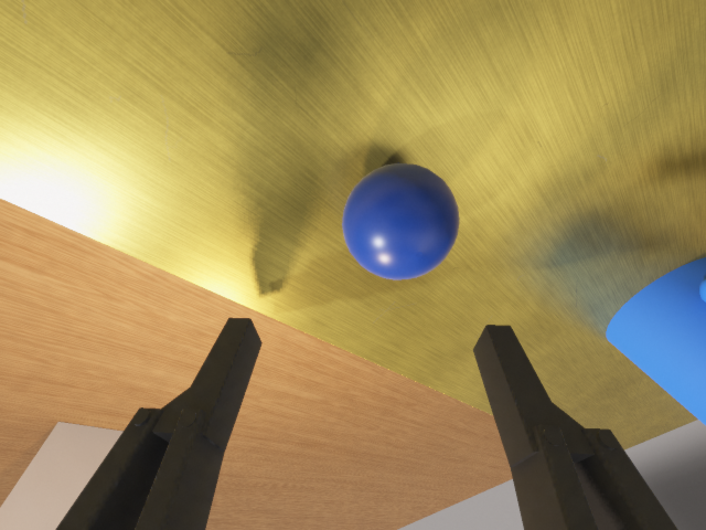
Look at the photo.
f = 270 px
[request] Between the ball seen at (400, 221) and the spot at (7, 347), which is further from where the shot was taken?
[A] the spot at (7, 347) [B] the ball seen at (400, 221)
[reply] [A] the spot at (7, 347)
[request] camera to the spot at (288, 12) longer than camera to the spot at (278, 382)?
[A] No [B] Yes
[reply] [A] No
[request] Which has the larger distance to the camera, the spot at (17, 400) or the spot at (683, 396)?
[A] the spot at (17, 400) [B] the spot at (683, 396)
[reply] [A] the spot at (17, 400)
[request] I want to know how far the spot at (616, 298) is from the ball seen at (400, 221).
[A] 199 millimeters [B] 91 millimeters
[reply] [A] 199 millimeters
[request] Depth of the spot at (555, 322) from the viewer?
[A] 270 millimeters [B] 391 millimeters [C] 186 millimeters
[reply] [C] 186 millimeters
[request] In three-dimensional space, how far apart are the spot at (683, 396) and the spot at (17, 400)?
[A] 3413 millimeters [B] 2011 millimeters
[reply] [B] 2011 millimeters
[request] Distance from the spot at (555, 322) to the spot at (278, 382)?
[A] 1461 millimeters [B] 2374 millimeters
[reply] [A] 1461 millimeters
